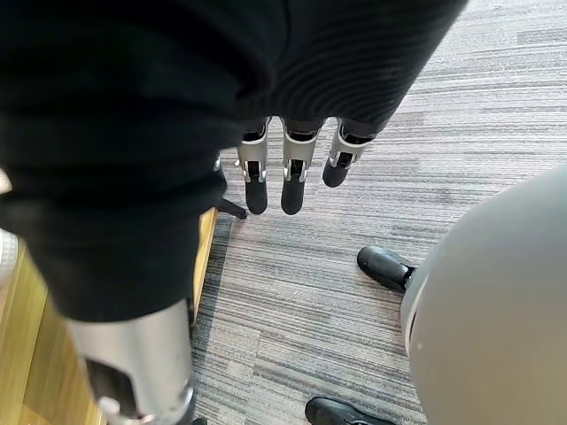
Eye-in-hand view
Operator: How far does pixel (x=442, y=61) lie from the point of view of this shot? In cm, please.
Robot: About 58 cm
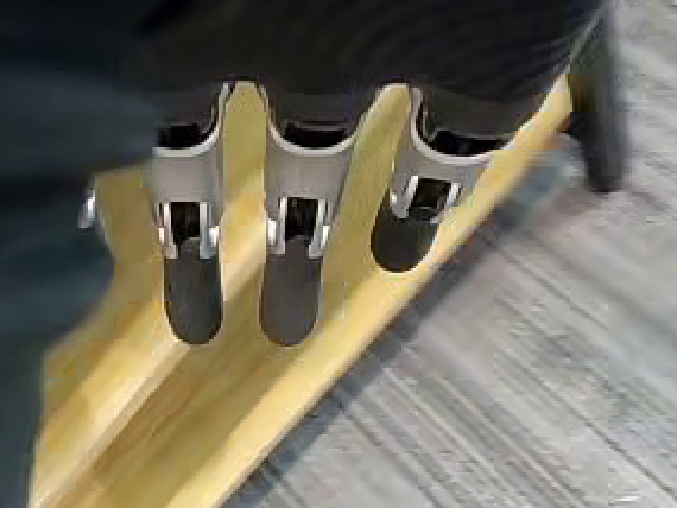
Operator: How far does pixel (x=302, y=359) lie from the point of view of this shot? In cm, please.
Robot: About 54 cm
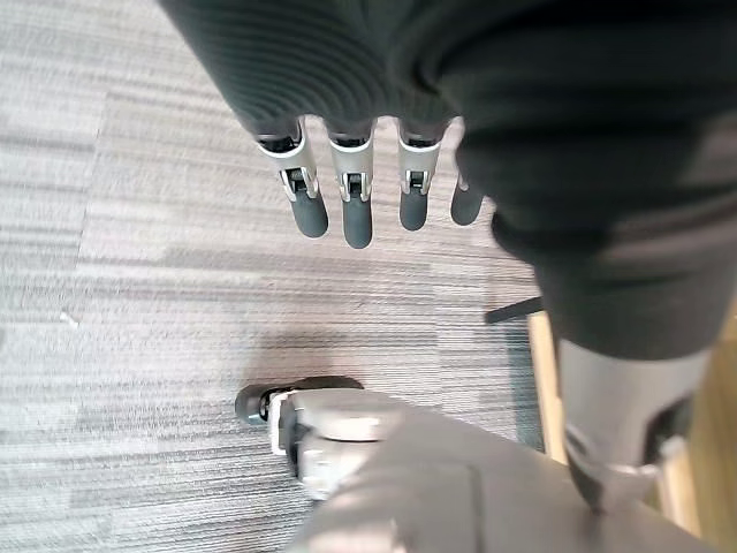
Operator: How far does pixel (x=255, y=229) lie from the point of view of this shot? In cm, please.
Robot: About 55 cm
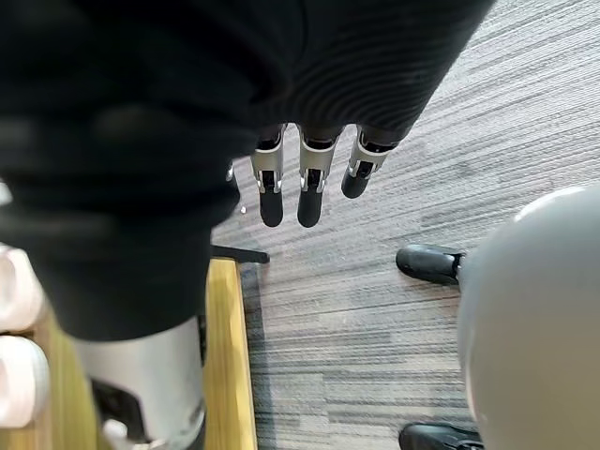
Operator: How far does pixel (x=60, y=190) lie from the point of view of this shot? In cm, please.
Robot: About 4 cm
